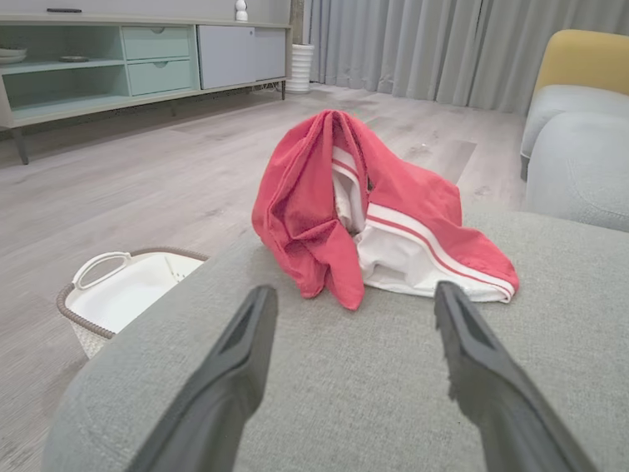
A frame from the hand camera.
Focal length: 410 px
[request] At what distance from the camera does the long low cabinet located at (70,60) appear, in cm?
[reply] Maybe 178.6 centimeters.
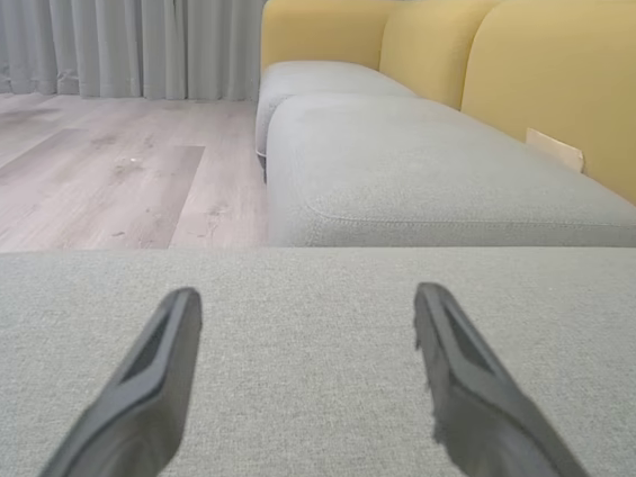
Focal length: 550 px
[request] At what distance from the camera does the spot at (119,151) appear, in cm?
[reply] Maybe 238.6 centimeters.
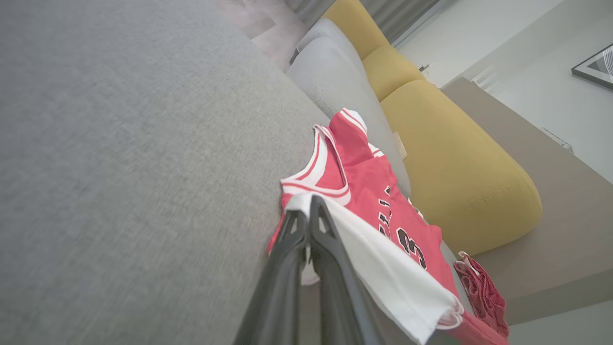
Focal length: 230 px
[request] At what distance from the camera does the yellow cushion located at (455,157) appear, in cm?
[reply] Maybe 89.3 centimeters.
